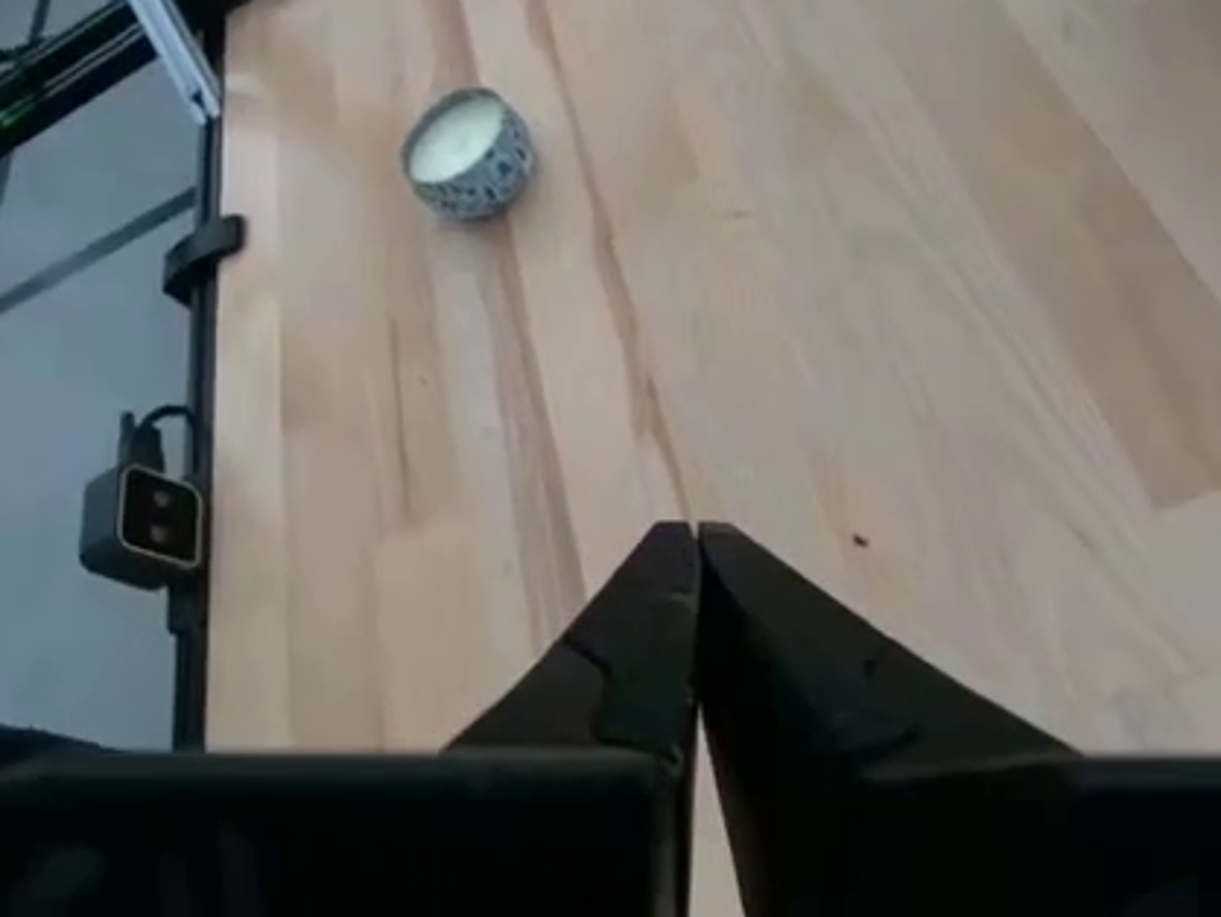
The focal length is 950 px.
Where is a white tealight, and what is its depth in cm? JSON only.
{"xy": [457, 138], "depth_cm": 45.6}
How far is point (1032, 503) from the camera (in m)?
0.30
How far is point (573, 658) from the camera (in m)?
0.07
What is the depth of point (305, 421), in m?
0.46
